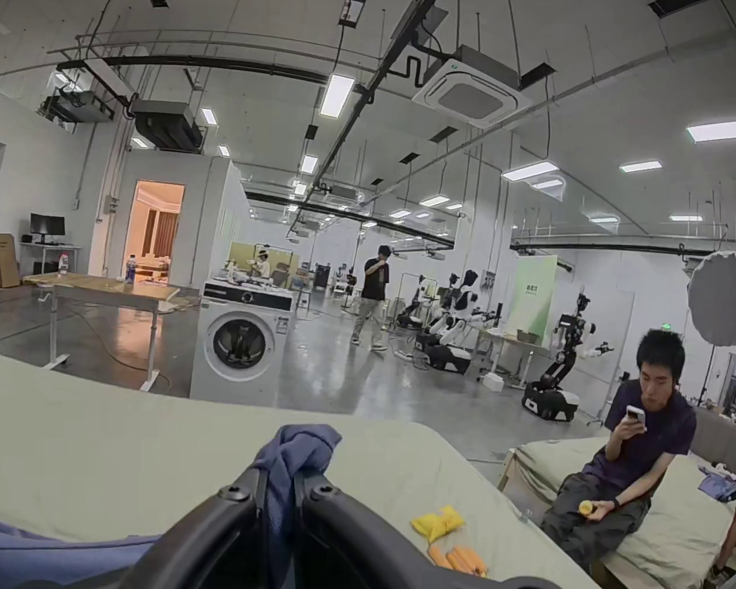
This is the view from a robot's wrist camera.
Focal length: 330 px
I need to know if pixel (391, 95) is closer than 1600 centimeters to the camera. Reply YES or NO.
YES.

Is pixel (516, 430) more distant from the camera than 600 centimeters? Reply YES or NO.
NO.

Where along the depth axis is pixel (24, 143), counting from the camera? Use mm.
Roughly 3024 millimeters.

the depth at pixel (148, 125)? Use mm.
Roughly 4633 millimeters.

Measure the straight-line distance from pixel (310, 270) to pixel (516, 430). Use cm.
Roughly 621.5 centimeters.

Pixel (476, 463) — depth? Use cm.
Roughly 214.5 centimeters.

